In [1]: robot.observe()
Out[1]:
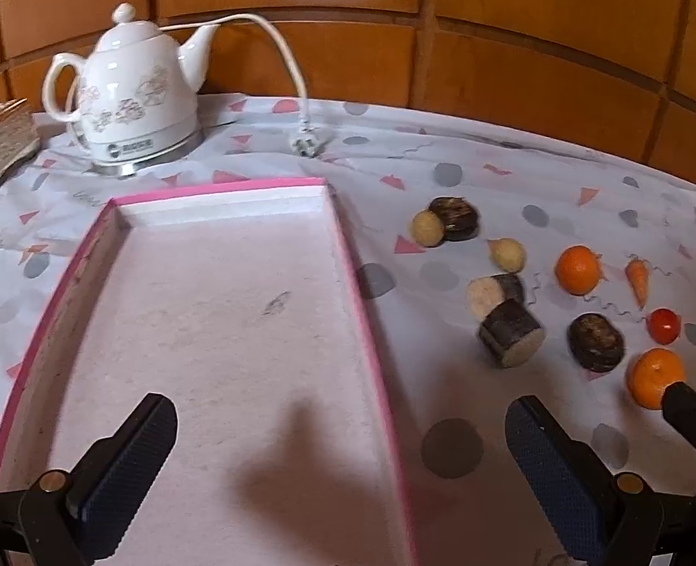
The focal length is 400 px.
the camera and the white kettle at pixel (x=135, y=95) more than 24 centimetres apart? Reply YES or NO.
YES.
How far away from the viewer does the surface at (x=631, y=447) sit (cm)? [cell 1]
About 17.5 centimetres.
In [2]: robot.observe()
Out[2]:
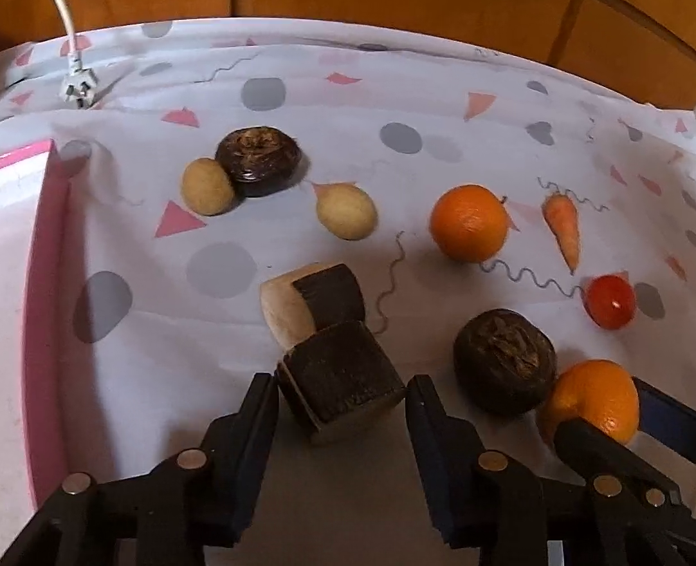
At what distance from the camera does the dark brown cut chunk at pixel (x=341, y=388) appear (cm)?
About 10.7 centimetres.
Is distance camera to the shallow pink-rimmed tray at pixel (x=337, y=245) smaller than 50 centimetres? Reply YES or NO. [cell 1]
YES.
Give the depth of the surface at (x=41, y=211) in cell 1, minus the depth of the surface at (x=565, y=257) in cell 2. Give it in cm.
10.8 centimetres.
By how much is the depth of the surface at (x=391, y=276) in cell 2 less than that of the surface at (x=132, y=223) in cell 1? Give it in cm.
11.7 centimetres.
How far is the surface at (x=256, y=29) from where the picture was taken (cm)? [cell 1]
About 43.4 centimetres.
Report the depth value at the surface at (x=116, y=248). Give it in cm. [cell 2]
About 15.1 centimetres.
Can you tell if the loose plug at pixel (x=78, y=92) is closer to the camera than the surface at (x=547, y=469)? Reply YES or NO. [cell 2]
NO.
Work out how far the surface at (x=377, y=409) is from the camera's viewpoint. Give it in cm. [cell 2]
About 11.3 centimetres.
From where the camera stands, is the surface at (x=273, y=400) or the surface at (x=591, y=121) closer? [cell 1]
The surface at (x=273, y=400).
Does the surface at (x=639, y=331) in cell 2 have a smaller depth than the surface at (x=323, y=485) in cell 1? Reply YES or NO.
NO.
